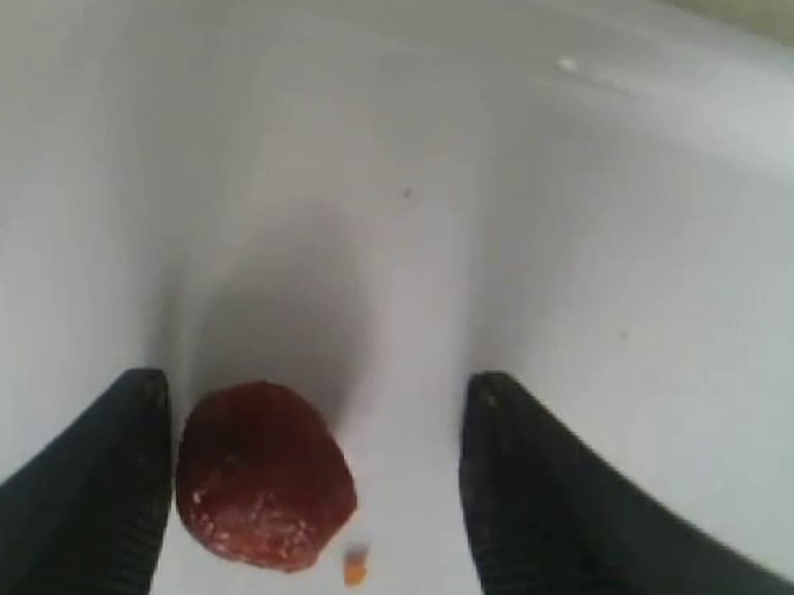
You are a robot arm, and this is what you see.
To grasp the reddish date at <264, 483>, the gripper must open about 0.026 meters.
